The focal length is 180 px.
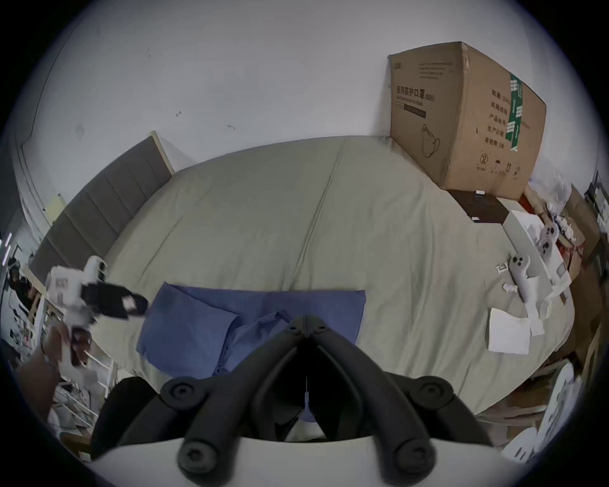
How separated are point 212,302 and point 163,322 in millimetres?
138

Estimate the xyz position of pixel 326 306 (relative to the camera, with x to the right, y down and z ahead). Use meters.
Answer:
(0.036, 0.102, 0.280)

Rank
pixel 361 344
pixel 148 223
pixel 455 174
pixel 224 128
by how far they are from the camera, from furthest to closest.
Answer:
pixel 224 128 → pixel 148 223 → pixel 455 174 → pixel 361 344

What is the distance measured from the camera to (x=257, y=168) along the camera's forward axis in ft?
2.317

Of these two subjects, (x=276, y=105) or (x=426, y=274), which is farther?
(x=276, y=105)

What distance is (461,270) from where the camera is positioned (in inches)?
10.90

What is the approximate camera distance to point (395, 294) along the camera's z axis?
278mm

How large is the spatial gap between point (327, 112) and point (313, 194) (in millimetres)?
654

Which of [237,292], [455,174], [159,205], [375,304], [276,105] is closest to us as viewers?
[375,304]

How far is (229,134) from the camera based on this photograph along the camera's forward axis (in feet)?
2.962

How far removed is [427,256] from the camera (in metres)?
0.316

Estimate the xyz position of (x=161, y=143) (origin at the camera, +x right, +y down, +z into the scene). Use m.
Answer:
(-1.027, -0.722, 0.886)

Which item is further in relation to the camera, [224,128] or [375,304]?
[224,128]

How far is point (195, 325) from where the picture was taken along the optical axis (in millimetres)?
279

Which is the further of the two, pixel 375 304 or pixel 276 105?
pixel 276 105

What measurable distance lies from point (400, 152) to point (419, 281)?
65.8 centimetres

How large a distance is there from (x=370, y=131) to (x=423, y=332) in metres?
1.028

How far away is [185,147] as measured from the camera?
94.2 centimetres

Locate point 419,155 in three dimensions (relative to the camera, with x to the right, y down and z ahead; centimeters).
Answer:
(46.5, -35.5, 57.3)

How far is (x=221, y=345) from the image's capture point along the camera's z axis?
0.827 feet

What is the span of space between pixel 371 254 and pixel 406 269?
0.076 m

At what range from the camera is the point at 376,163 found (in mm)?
601

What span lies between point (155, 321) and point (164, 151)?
4.166ft
